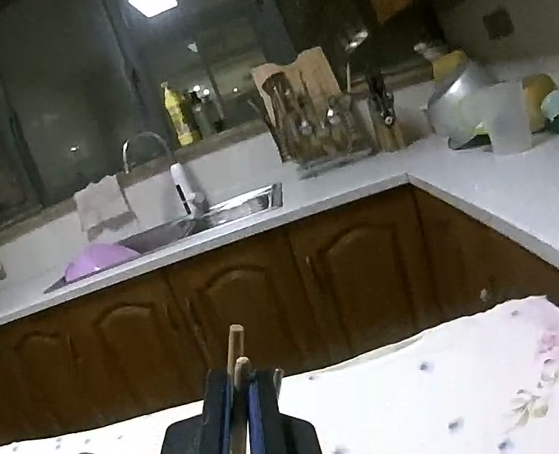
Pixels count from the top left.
<question>Of the two, the point at (402, 78) and the point at (361, 203), which one is farther back?
A: the point at (361, 203)
B: the point at (402, 78)</question>
<answer>B</answer>
<question>distance camera the point at (22, 372)
A: 2.2 ft
B: 1.2 ft
C: 4.1 ft</question>
<answer>C</answer>
<question>Depth of the point at (11, 363) from the viewer?
A: 4.1 ft
B: 2.1 ft
C: 5.8 ft
D: 2.9 ft</question>
<answer>A</answer>
<question>Which of these two is further from the camera: the point at (0, 155), the point at (418, 251)?
A: the point at (418, 251)
B: the point at (0, 155)</question>
<answer>B</answer>
<question>Any idea how far the point at (22, 372) is from the point at (0, 155)?
A: 2.3 ft
B: 1.4 ft
C: 3.7 ft</question>
<answer>C</answer>
<question>Please estimate how far the point at (402, 78) lies from the point at (361, 203).
A: 1.3 ft
B: 2.4 ft</question>
<answer>B</answer>
<question>Is distance camera to the point at (20, 414) smaller than 10 ft?
A: Yes
B: No</question>
<answer>A</answer>
